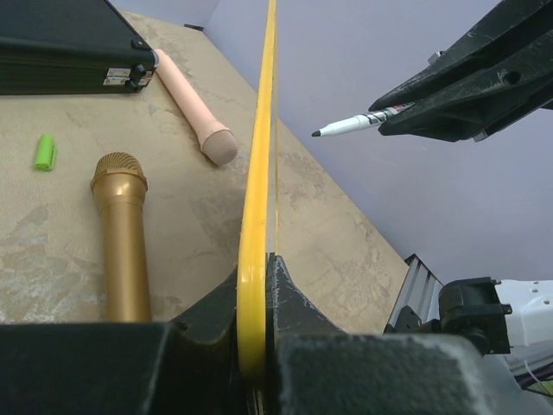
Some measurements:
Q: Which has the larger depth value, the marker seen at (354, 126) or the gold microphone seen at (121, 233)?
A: gold microphone
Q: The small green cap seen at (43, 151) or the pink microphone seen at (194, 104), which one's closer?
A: small green cap
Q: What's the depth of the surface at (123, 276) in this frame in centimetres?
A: 26.5
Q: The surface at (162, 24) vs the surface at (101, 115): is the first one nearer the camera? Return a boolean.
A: false
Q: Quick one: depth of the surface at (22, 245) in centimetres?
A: 25.7
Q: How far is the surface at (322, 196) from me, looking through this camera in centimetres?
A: 63.6
